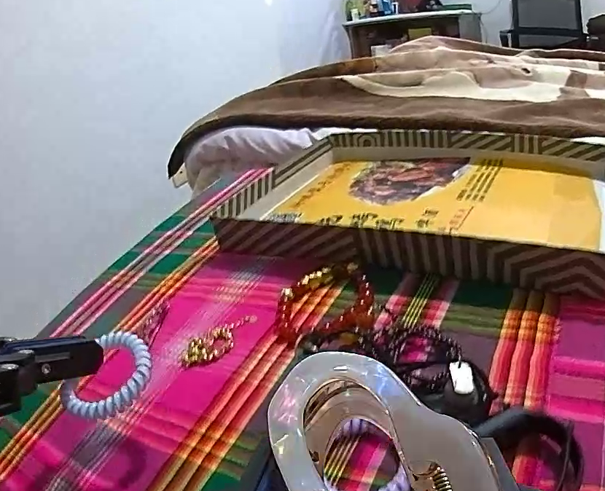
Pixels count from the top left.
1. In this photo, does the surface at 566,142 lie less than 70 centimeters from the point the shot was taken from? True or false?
True.
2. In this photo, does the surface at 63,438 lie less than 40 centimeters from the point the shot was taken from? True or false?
True.
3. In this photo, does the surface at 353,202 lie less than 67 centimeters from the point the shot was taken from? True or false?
True.
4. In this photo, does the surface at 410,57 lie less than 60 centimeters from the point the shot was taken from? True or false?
False.
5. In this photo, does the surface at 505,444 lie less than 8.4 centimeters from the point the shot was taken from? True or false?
False.
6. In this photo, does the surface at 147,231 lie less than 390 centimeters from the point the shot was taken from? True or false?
True.
